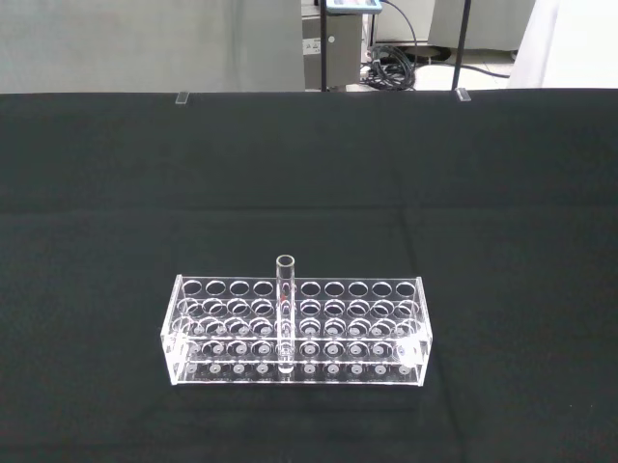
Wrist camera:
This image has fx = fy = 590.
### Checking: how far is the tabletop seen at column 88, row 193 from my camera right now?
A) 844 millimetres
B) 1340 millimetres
A) 844 millimetres

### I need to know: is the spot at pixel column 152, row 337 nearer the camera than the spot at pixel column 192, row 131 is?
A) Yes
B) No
A) Yes

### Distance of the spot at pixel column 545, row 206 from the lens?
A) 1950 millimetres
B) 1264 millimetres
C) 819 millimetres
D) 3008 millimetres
C) 819 millimetres

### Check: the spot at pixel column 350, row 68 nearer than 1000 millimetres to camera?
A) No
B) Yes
A) No

